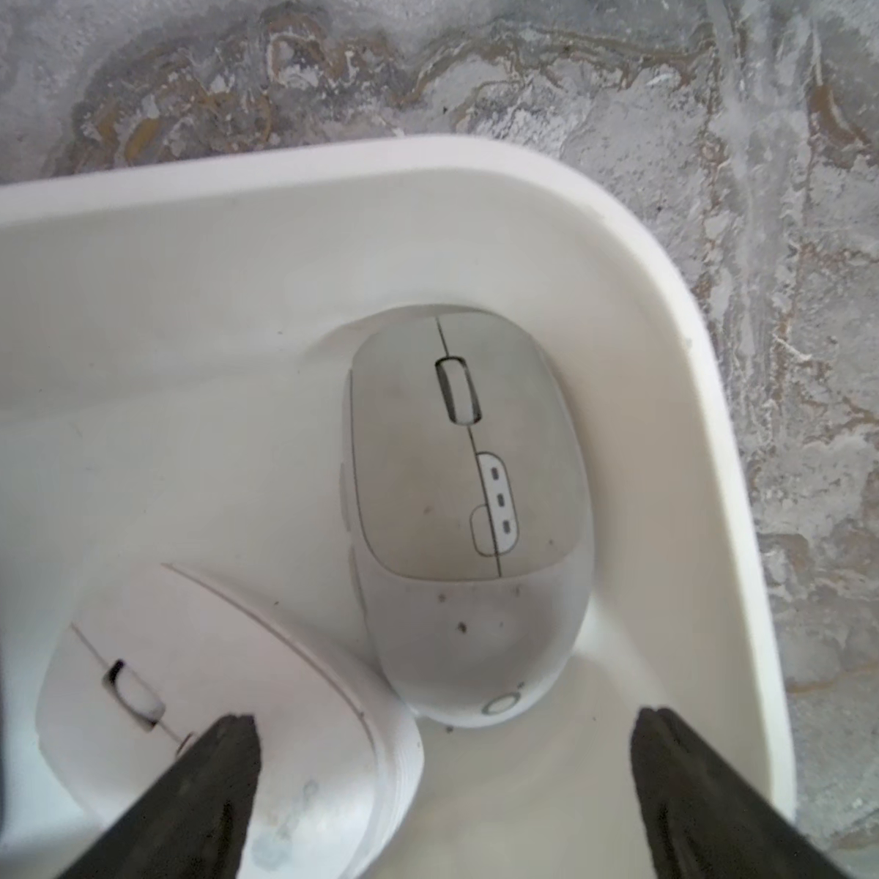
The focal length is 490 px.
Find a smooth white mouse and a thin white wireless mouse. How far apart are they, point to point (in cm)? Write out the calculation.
Smooth white mouse: at (465, 486), depth ≈ 11.4 cm
Thin white wireless mouse: at (172, 654), depth ≈ 11.8 cm
Gap across the image ≈ 8.0 cm
Depth gap = 11.8 − 11.4 = 0.4 cm
Straight-line distance = √(gap across the image² + depth gap²) = √(8.0² + 0.4²) = 8.0 cm
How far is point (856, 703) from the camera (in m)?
0.177
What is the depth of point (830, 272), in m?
0.175
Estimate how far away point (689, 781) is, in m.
0.073
